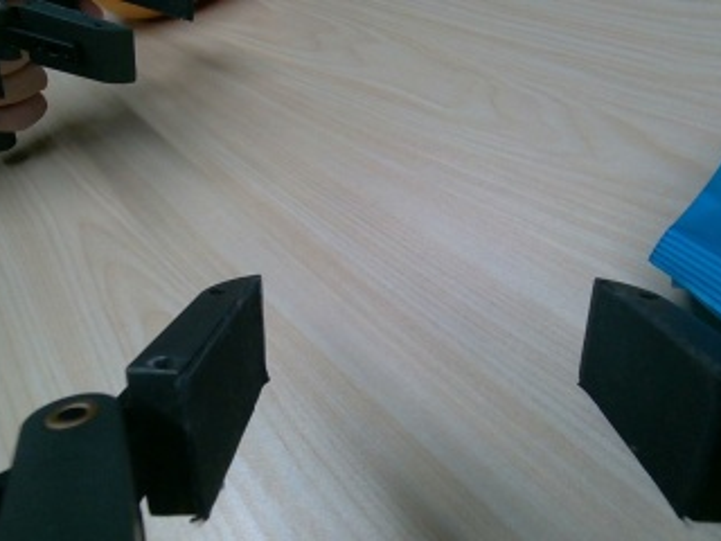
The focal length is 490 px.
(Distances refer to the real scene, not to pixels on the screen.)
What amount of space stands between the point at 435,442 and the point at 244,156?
0.171 metres

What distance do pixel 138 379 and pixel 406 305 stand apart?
11.0 centimetres

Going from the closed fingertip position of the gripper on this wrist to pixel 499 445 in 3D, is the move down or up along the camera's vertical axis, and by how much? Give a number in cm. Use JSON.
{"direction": "down", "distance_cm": 4.0}

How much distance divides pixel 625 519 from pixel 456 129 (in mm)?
162

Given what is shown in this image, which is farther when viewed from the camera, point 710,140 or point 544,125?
point 544,125

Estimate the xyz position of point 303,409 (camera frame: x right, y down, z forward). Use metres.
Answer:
(-0.018, 0.043, 0.152)

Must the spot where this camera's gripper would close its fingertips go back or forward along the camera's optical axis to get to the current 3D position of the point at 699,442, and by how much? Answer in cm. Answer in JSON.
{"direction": "back", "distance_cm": 4.7}

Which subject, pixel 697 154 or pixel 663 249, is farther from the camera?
pixel 697 154

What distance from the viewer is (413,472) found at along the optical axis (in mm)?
131

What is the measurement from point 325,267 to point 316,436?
2.54 inches

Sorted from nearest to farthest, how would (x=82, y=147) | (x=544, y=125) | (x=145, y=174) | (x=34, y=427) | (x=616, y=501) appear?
(x=34, y=427), (x=616, y=501), (x=544, y=125), (x=145, y=174), (x=82, y=147)

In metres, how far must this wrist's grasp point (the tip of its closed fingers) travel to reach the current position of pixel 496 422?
0.049

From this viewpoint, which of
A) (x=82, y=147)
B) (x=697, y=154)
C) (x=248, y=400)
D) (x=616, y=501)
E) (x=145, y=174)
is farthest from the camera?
(x=82, y=147)

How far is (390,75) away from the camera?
25.9 centimetres

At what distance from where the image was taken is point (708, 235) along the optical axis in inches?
4.59

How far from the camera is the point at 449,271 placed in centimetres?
17.0

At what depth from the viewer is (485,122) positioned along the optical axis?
21.5 centimetres

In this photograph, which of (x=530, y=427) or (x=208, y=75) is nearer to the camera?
(x=530, y=427)

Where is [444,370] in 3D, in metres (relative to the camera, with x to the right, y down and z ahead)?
(0.026, 0.030, 0.147)

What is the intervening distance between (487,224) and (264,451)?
10.8 centimetres

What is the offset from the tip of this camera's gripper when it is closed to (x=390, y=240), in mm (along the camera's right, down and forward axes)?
(-1, -18, 74)

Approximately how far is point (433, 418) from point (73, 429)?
0.324 feet

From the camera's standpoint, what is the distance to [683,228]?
12.2 cm

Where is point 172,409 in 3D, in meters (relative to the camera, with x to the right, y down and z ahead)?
(-0.025, 0.019, 0.066)

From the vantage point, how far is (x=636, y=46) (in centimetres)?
22.2

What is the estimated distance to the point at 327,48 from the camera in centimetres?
29.5

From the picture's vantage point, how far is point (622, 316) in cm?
8.4
